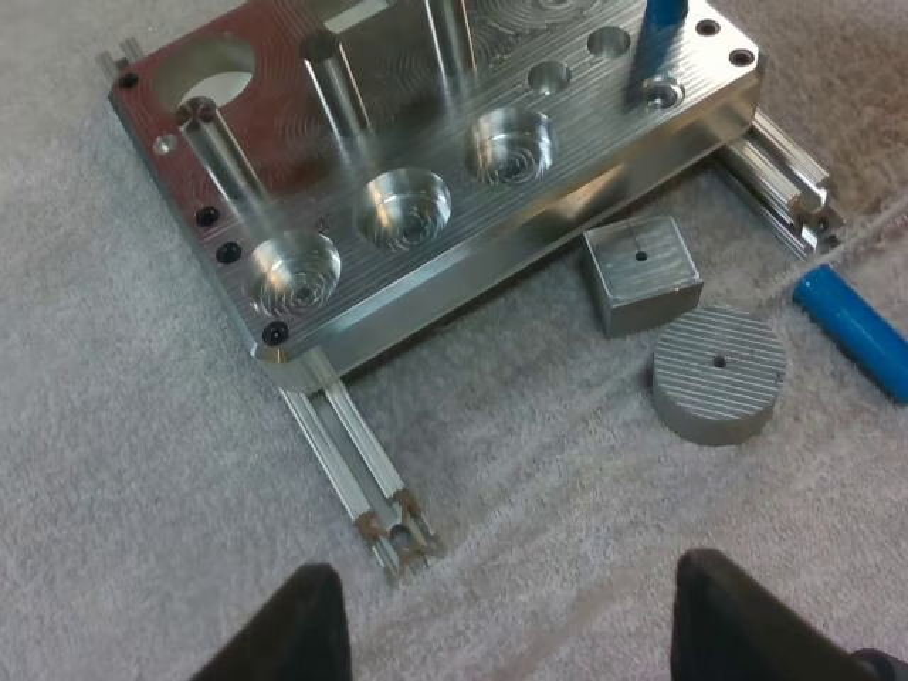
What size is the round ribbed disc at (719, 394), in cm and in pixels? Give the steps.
Physical size ≈ 5.4 cm
Edges: (719, 308), (719, 444)
Size in pixels = 444 - 308 = 136 px
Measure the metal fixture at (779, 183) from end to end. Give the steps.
Physical size ≈ 6.0 cm
Edges: (734, 141), (835, 235)
Size in pixels = sqrt((835 - 734)^2 + (235 - 141)^2) = 138 px
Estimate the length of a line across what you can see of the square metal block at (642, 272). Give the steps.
Physical size ≈ 4.2 cm
Edges: (592, 287), (691, 258)
Size in pixels = sqrt((691 - 592)^2 + (287 - 258)^2) = 103 px
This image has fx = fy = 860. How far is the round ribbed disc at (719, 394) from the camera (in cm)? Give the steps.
Depth = focal length * physical size / size in pixels = 860 * 5.4 / 136 = 34.1 cm
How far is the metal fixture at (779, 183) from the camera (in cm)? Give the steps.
Depth = focal length * physical size / size in pixels = 860 * 6.0 / 138 = 37.4 cm
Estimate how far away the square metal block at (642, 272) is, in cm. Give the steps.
Depth = focal length * physical size / size in pixels = 860 * 4.2 / 103 = 35.1 cm
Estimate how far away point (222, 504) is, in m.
0.367
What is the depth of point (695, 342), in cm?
34.0
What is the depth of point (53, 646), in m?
0.350
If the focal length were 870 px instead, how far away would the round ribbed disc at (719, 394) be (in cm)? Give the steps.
Depth = focal length * physical size / size in pixels = 870 * 5.4 / 136 = 34.5 cm
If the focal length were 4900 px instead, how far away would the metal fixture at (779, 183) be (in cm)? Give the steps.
Depth = focal length * physical size / size in pixels = 4900 * 6.0 / 138 = 213.0 cm
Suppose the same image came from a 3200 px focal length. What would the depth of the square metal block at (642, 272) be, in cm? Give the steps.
Depth = focal length * physical size / size in pixels = 3200 * 4.2 / 103 = 130.5 cm
